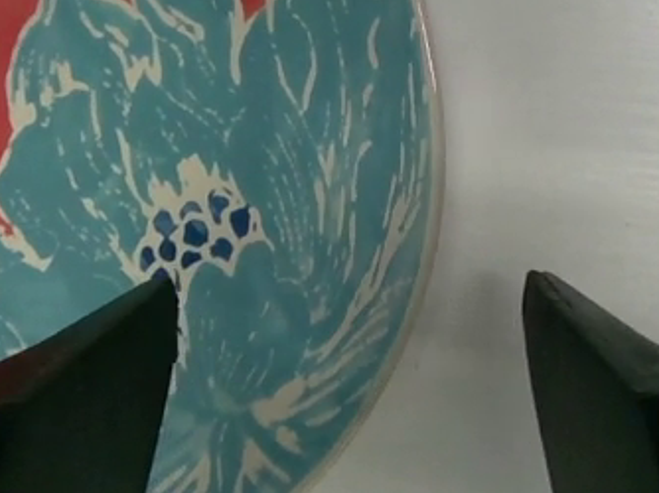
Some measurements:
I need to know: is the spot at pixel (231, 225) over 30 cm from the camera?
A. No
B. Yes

A

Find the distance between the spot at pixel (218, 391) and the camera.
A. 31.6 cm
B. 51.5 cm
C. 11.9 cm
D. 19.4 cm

D

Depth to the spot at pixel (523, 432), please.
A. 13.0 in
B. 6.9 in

B

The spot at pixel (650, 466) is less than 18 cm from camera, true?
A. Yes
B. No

A

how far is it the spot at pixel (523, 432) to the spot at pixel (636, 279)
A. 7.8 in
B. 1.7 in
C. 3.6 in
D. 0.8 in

B

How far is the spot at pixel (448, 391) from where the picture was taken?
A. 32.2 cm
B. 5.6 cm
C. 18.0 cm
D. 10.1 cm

C

